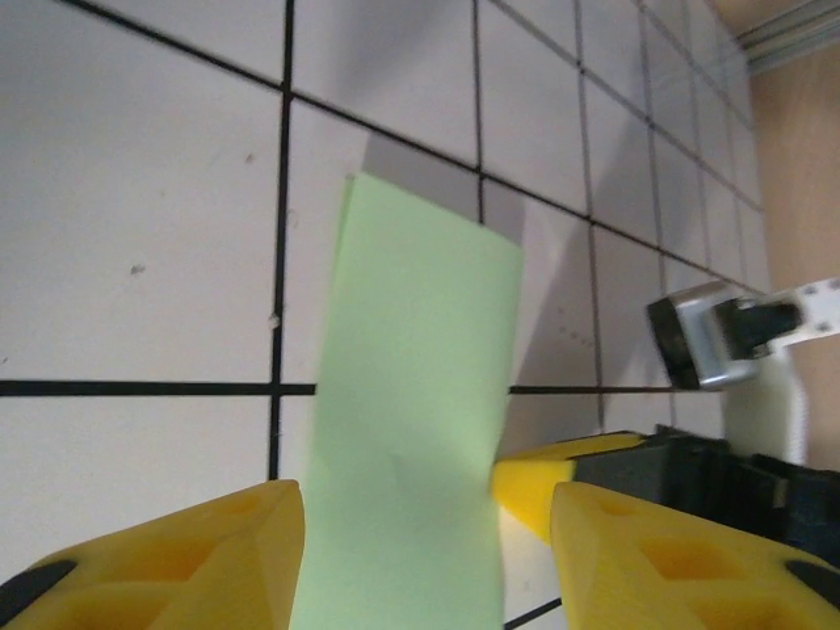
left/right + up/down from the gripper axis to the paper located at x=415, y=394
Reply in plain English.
It's 0.003 m left and 0.042 m down.
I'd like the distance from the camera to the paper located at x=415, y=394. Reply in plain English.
About 0.199 m from the camera.
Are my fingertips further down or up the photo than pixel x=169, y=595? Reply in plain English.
In the photo, the fingertips appear further up.
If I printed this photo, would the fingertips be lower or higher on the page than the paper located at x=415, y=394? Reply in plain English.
In the photo, the fingertips appear lower than the paper located at x=415, y=394.
